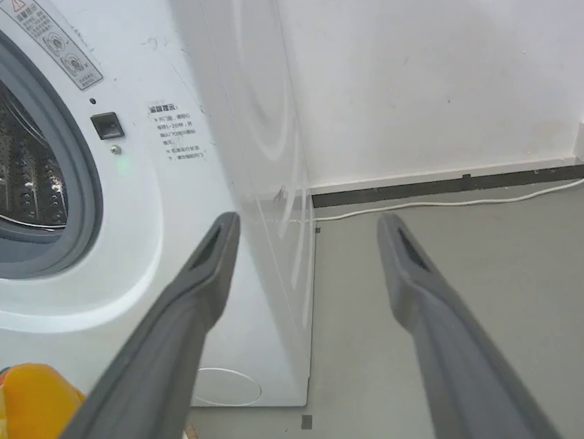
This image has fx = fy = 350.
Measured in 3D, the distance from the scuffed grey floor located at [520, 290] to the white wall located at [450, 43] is 51 cm.
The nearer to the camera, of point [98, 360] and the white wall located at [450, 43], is point [98, 360].
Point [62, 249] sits 38 cm from the camera.
